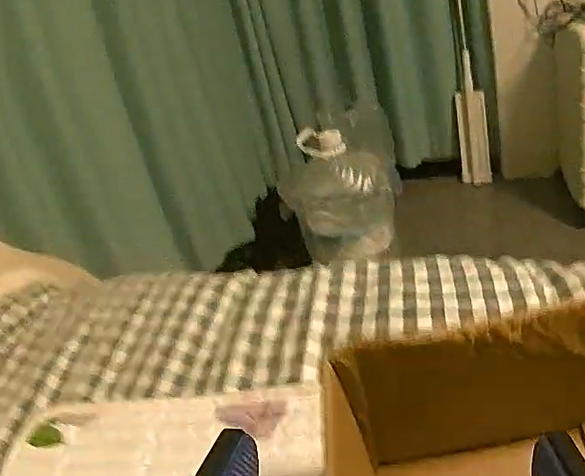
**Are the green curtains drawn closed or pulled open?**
Drawn closed

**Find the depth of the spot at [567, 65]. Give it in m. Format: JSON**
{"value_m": 1.41}

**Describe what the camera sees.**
A brown box with its top open sits in the foreground, next to a checkered cloth and a pale surface with a green mark on it. Behind them, a large clear plastic bottle stands on the floor in front of long green curtains. Two dark gripper fingertips show at the bottom edge.

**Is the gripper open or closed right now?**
The gripper is open, with its two dark fingertips set well apart.

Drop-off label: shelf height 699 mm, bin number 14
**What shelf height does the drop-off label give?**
699 mm

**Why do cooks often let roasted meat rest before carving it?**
Resting helps the meat hold on to its juices when it is cut.

